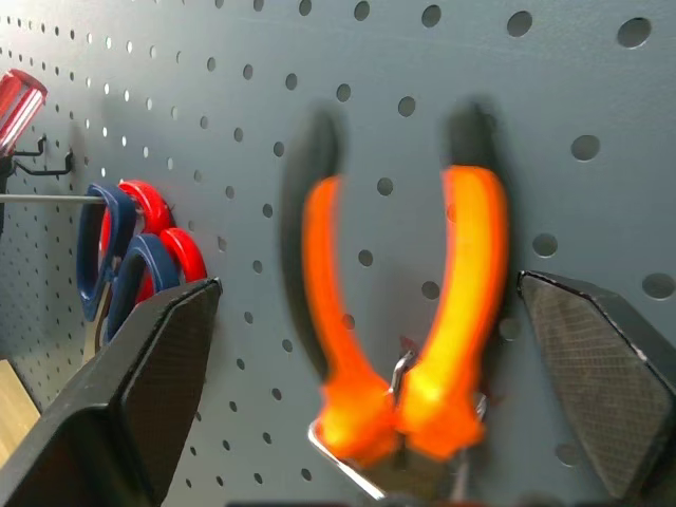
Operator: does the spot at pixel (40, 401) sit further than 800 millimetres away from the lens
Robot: No.
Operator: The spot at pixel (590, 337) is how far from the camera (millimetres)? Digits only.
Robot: 76
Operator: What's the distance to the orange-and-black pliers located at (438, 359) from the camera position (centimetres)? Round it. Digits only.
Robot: 11
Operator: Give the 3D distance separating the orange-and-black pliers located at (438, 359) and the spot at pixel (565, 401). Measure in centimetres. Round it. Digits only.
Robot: 3
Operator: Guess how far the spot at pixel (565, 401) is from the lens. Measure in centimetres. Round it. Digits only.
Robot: 8
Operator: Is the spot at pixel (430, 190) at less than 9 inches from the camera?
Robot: Yes.
